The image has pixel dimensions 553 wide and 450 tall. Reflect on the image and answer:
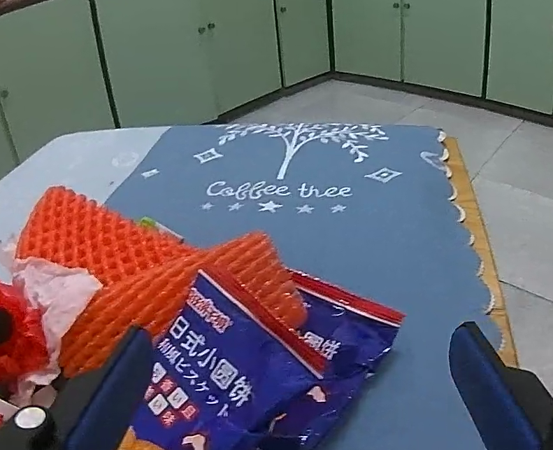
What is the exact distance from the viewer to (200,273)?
20.5 centimetres

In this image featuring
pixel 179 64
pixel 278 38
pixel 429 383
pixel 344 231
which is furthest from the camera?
pixel 278 38

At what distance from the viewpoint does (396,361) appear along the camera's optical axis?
22.1 centimetres

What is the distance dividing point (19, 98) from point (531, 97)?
2143 millimetres

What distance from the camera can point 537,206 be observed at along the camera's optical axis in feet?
3.891

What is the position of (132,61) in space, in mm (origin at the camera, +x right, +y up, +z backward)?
(-578, 638, -1550)

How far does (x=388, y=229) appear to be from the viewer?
1.054ft

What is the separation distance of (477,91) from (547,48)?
44.0 cm

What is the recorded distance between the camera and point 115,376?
90mm

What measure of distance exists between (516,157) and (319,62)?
4.307ft

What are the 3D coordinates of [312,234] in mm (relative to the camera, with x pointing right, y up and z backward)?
(28, -8, -328)

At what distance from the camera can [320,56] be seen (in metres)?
2.342

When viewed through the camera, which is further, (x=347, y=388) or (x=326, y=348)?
(x=326, y=348)

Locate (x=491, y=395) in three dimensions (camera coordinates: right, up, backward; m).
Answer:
(0.047, -0.039, -0.082)

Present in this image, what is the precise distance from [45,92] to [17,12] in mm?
319

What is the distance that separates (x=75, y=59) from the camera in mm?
1376

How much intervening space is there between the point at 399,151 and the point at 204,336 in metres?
0.312

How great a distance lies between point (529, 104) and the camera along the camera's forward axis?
5.598 ft

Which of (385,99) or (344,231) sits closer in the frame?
(344,231)

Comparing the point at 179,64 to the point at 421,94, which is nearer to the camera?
the point at 179,64

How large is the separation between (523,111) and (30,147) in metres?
2.127

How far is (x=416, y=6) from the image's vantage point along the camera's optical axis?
1.873 m

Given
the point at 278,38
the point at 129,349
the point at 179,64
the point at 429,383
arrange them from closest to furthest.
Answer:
the point at 129,349 < the point at 429,383 < the point at 179,64 < the point at 278,38
